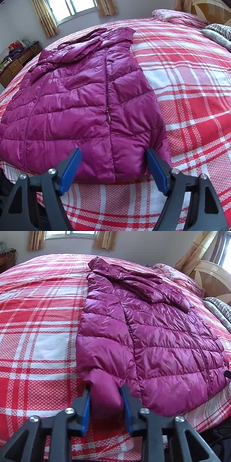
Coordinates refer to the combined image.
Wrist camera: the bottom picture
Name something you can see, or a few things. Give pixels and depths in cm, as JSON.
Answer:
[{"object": "red plaid bedspread", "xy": [13, 332], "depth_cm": 12.2}, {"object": "magenta puffer jacket", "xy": [153, 332], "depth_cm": 18.5}]

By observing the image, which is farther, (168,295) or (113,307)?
(168,295)

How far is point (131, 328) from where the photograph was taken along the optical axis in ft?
0.601

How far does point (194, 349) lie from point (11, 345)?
300 mm

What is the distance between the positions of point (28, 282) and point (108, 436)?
397 millimetres

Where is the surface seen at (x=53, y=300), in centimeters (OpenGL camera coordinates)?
(-12.0, 9.5, -19.8)

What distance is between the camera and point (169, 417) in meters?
0.120

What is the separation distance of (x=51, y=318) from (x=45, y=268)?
44.6 centimetres

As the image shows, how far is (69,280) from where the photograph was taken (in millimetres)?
293

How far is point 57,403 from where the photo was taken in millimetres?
99

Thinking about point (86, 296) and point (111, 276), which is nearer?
point (86, 296)

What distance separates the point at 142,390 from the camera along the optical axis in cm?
12.5

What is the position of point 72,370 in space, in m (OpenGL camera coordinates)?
(-0.048, -0.027, -0.126)

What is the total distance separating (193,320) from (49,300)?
37.1 centimetres

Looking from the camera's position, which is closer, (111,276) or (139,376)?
(139,376)

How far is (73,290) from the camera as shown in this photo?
0.247m

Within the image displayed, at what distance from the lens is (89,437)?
9.1cm

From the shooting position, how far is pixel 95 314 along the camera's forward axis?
0.166m
